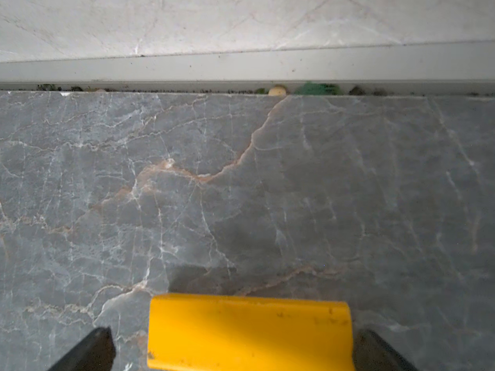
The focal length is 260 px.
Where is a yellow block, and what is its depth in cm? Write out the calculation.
Pixel: (267, 341)
Edges: (148, 338), (352, 349)
Size in pixels = √((352 − 148)² + (349 − 338)²) = 204 px
True size ≈ 8.8 cm
Distance = focal length × true size ÷ size in pixels = 260 × 8.8 ÷ 204 = 11.2 cm
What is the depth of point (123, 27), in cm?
17.3
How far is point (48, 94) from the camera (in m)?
0.202
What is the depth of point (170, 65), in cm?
17.9
